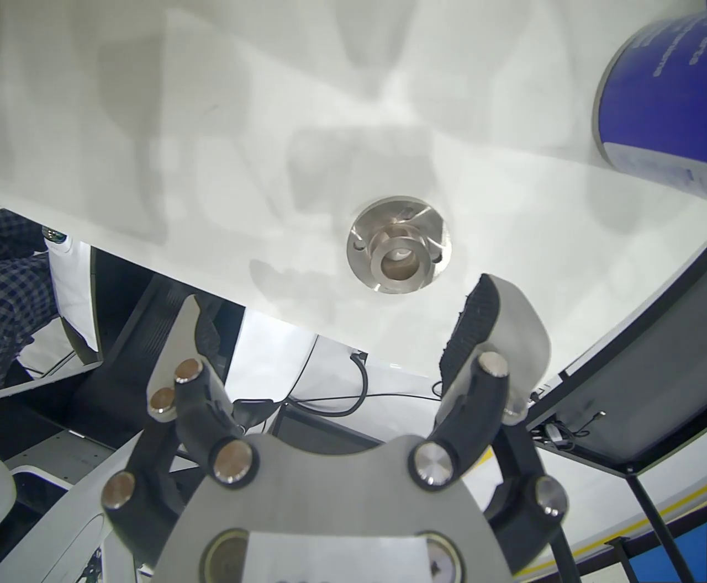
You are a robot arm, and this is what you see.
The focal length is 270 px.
Operator: How wide is the round metal fitting where the fingers would close on it? Tell me briefly.
Robot: My estimate is 5.6 cm.
Operator: In this picture, how far from the camera is the round metal fitting? Tell me briefly.
Robot: Approximately 12.8 cm.
